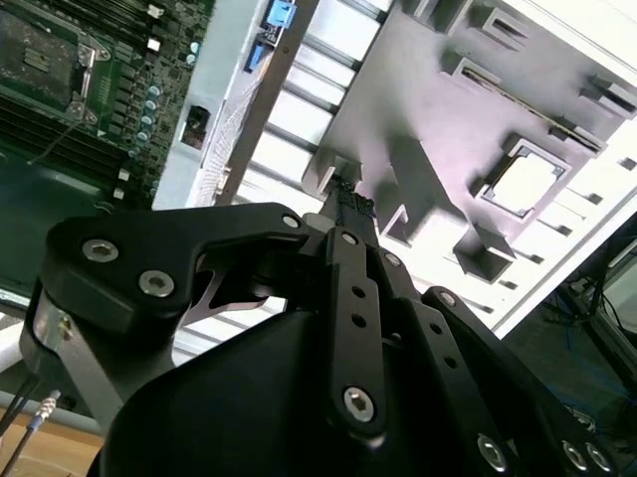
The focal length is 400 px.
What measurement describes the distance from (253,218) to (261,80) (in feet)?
0.74

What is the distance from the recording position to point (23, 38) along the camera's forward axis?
297 mm

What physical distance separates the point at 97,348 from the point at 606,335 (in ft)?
4.19

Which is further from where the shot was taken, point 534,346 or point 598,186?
point 534,346

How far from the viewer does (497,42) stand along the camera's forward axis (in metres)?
0.29

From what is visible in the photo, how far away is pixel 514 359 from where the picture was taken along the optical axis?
4.00 inches

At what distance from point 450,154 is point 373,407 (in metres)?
0.32

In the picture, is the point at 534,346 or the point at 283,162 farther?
the point at 534,346

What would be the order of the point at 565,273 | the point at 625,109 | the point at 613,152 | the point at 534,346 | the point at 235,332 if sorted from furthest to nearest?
the point at 534,346
the point at 235,332
the point at 565,273
the point at 613,152
the point at 625,109

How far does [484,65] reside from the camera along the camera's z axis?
1.020ft

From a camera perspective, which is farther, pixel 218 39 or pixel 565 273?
pixel 565 273

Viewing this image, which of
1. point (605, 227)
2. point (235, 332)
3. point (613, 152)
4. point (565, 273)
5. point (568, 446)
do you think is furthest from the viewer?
point (235, 332)

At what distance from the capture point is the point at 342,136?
0.35 metres

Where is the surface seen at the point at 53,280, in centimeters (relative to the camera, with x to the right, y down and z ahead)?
(-4.7, 0.8, 7.0)

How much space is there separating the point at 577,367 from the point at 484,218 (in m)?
1.70

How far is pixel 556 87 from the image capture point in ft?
1.04

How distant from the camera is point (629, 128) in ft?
1.11

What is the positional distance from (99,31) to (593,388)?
2164 millimetres

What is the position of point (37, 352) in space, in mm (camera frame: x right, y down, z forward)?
(-58, 24, 81)

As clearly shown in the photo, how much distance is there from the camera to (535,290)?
0.43 metres

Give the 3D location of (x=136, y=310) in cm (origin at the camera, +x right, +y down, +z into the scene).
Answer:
(-3.0, 1.3, 6.6)

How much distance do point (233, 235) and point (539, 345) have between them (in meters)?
1.84

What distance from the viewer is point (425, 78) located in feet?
1.04
